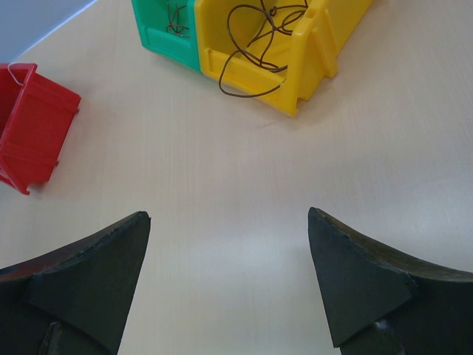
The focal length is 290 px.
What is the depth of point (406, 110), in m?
0.230
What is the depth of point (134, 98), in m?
0.395
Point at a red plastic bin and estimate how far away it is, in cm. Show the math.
Pixel: (38, 109)
Edges: (40, 75), (40, 183)
Apparent size = 183 - 75 = 108 px
True size: about 15.4 cm
Depth = focal length * true size / apparent size = 290 * 15.4 / 108 = 41.4 cm
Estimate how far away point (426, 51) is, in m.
0.234
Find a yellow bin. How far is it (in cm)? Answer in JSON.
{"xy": [309, 52], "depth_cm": 22.4}
